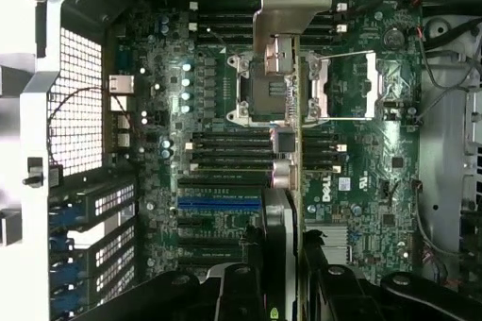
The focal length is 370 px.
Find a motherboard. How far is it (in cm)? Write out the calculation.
Location: (207, 138)
Opposite edges: (112, 137), (418, 142)
Size in pixels = √((418 - 112)² + (142 - 137)²) = 306 px
Physical size ≈ 30.4 cm
Depth = focal length · physical size / size in pixels = 370 · 30.4 / 306 = 36.8 cm
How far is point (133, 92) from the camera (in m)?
0.35
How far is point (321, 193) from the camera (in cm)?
37.6
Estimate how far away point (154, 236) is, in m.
0.38
